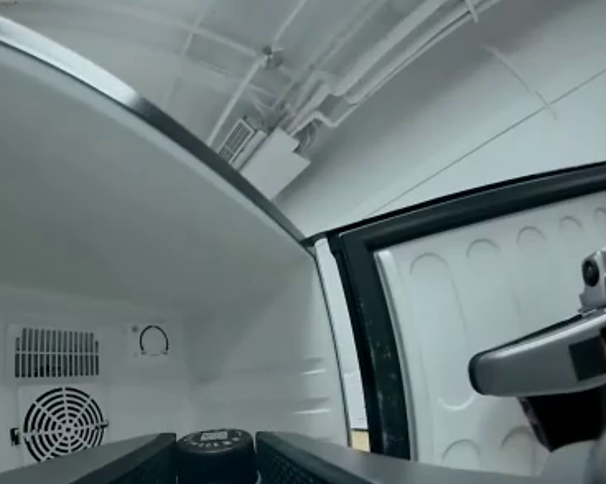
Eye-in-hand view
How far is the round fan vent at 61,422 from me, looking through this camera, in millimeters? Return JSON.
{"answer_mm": 109}
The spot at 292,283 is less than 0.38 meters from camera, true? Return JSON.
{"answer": true}
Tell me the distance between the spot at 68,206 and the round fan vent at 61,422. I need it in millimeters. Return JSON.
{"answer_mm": 198}
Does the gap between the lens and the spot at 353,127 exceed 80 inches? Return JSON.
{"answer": true}
